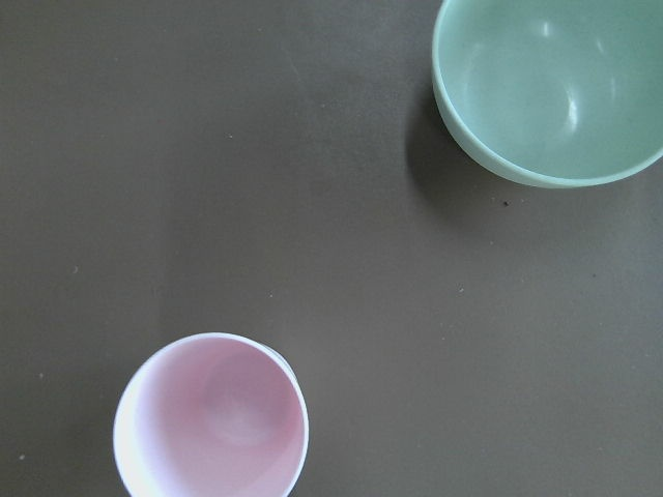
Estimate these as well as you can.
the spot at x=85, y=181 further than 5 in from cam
yep
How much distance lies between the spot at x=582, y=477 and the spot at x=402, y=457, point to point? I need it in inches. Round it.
4
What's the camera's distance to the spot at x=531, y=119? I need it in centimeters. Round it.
28
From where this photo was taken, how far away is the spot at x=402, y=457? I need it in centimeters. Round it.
26
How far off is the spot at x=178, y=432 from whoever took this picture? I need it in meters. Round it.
0.24
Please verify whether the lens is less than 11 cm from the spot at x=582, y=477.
nope
